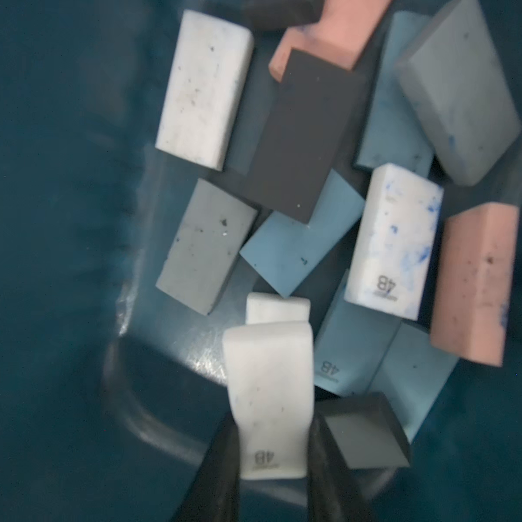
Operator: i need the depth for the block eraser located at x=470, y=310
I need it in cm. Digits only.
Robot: 8.8
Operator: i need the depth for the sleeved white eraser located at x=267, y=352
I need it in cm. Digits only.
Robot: 8.1
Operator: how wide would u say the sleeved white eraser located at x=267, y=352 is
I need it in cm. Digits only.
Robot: 2.3
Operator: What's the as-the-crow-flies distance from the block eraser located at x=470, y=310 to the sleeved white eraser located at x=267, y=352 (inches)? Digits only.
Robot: 2.5
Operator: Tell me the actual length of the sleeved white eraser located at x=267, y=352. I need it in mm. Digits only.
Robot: 44
